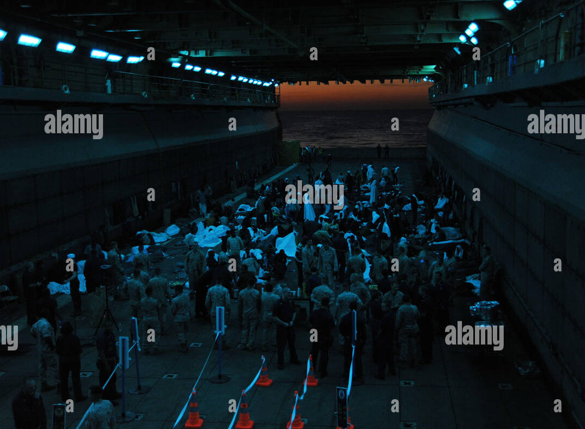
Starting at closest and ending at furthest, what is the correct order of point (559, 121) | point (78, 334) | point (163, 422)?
point (163, 422) → point (559, 121) → point (78, 334)

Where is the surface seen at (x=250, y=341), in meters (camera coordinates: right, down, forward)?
(-0.95, 2.86, 12.96)

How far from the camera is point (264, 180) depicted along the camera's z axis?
157 feet

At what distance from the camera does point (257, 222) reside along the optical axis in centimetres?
2496

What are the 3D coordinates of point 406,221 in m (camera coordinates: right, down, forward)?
(4.83, 0.31, 24.16)

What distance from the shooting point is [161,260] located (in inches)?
846

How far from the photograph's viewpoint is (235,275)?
1701 cm

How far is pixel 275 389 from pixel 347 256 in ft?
26.8

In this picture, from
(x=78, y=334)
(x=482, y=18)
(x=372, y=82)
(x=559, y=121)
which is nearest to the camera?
(x=559, y=121)

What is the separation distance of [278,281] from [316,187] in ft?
38.5

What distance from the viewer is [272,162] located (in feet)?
188

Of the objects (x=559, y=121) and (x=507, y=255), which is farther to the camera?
(x=507, y=255)

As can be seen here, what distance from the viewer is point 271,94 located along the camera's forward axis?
64.0 m

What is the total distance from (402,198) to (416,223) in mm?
1857

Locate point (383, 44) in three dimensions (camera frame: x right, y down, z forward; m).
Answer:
(4.42, -8.29, 28.03)

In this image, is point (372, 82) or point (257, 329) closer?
point (257, 329)

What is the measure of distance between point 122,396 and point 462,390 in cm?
623

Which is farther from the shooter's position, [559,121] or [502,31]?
[502,31]

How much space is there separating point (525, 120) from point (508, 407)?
8131mm

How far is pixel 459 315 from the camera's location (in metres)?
14.7

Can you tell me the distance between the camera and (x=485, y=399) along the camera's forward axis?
10.1 meters

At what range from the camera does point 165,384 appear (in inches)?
441

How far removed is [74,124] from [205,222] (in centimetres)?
654
